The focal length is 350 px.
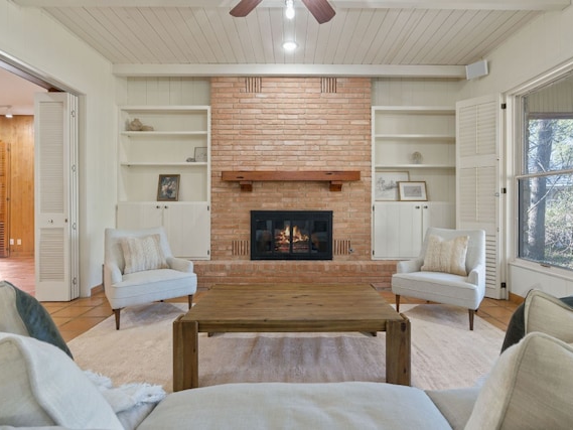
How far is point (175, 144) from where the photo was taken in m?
5.00

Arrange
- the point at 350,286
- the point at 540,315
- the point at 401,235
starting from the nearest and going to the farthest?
1. the point at 540,315
2. the point at 350,286
3. the point at 401,235

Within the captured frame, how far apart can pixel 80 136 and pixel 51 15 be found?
1.18m

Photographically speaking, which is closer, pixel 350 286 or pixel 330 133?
pixel 350 286

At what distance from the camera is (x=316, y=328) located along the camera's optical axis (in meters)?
1.97

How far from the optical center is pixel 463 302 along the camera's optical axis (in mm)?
2855

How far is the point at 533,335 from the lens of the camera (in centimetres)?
54

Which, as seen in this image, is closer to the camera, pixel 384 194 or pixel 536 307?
pixel 536 307

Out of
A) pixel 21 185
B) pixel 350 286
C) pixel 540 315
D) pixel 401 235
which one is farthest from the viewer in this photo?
pixel 21 185

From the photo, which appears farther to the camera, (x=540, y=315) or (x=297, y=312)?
(x=297, y=312)

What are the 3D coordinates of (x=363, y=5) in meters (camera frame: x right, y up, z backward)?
(0.66, 1.80, -2.95)

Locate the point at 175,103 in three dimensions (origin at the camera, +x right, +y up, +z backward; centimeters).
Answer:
(-155, 156, -489)

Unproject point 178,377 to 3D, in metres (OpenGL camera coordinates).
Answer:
(-0.58, -0.88, -1.89)

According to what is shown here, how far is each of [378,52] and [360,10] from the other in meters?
1.01

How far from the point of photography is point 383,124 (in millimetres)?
4932

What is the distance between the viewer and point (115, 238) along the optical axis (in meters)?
3.37

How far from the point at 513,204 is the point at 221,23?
3.66m

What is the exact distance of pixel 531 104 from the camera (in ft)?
11.8

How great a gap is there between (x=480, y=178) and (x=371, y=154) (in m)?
1.37

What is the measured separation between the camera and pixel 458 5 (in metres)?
2.96

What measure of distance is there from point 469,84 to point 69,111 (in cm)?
486

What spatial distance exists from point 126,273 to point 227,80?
2.82m

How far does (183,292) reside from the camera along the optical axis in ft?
10.6
